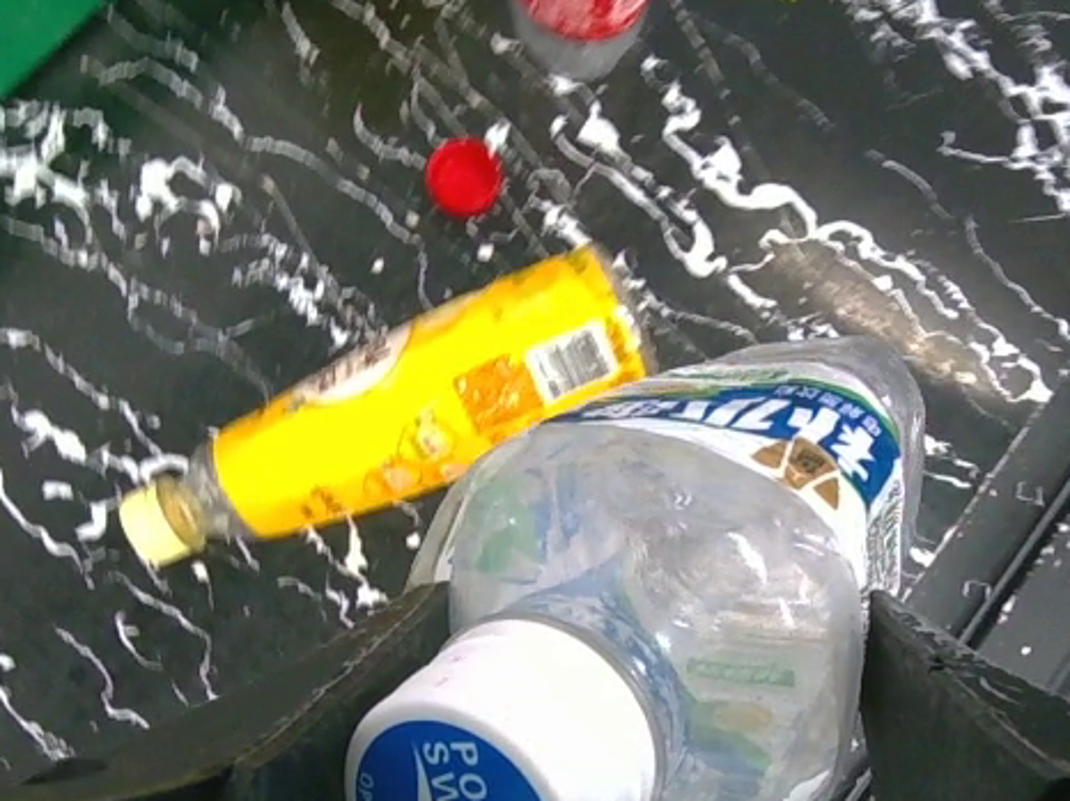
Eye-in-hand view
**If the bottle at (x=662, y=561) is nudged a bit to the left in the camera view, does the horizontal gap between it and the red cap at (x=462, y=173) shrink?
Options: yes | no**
yes

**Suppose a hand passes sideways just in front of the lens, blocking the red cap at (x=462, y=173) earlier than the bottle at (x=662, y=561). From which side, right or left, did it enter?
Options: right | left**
left

